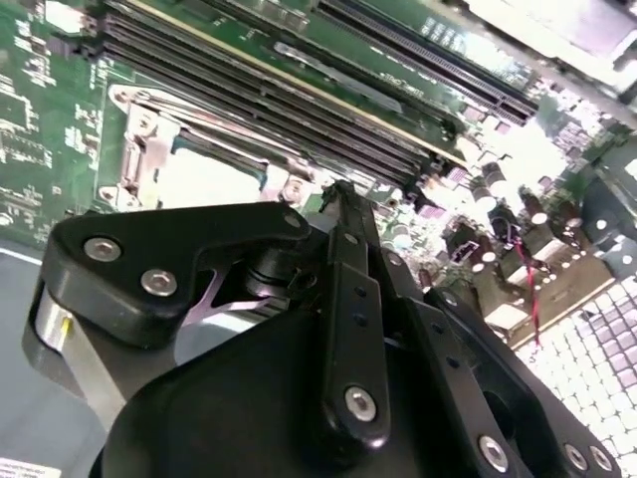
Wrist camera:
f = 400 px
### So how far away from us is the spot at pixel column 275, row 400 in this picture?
0.067 meters

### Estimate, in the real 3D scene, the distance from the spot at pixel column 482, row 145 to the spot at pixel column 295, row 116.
0.079 meters

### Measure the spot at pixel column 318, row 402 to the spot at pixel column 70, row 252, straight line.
0.051 meters

